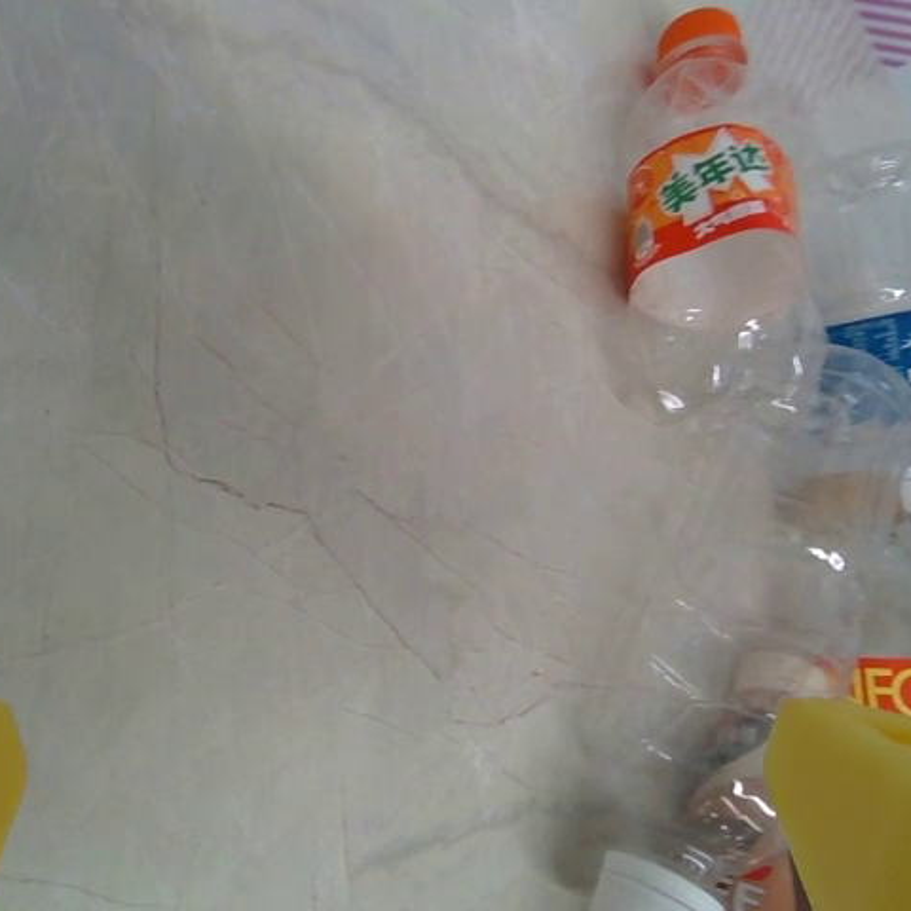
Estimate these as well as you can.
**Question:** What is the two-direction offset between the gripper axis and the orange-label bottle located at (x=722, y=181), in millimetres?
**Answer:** 103 to the right, 49 up

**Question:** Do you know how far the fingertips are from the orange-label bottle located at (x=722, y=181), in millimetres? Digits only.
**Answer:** 208

